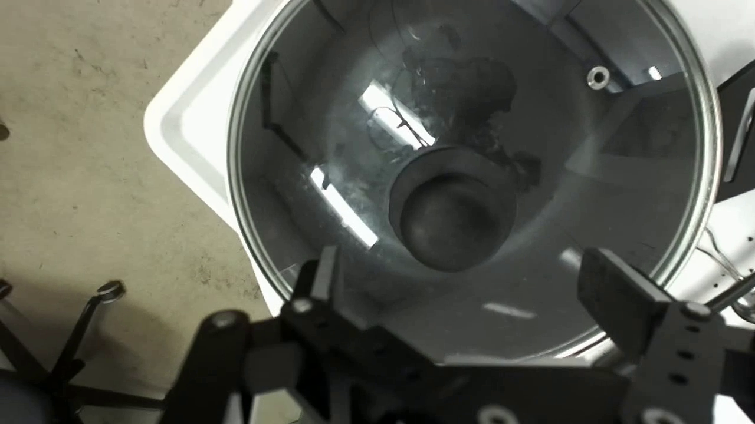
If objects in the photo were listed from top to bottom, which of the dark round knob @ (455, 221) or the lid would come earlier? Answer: the lid
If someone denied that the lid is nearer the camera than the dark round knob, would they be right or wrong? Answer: right
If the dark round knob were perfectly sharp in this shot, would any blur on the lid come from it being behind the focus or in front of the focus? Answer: behind the focus
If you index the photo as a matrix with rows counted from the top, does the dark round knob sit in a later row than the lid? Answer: yes
